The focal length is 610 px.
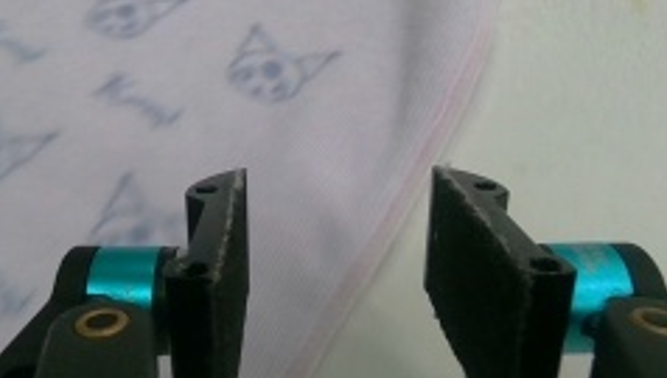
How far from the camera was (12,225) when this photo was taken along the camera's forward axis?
14.8cm

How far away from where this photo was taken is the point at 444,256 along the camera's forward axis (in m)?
0.098

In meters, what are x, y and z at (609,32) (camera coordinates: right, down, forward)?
(0.076, -0.043, 0.177)

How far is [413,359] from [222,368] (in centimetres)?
6.4

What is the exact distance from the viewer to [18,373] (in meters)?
0.067

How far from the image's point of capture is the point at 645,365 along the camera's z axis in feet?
0.207

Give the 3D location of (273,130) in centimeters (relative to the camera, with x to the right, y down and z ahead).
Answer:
(-1.6, -1.6, 16.2)

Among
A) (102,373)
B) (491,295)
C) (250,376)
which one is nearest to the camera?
(102,373)

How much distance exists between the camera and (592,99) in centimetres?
16.5

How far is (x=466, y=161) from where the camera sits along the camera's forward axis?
6.12 inches

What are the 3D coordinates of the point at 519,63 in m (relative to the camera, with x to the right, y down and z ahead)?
(0.050, -0.034, 0.171)

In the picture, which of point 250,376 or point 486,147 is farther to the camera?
point 486,147

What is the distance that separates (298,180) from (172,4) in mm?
77

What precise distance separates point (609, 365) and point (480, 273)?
0.068 feet

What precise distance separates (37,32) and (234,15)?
0.062 metres

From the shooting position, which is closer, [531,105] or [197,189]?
[197,189]

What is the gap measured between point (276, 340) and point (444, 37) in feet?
0.322

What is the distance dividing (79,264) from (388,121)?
0.100m

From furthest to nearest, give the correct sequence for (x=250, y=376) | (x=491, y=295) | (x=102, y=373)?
(x=250, y=376) → (x=491, y=295) → (x=102, y=373)

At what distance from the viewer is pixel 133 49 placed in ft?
0.583

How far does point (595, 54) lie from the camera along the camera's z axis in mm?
172

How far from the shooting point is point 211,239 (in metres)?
0.080
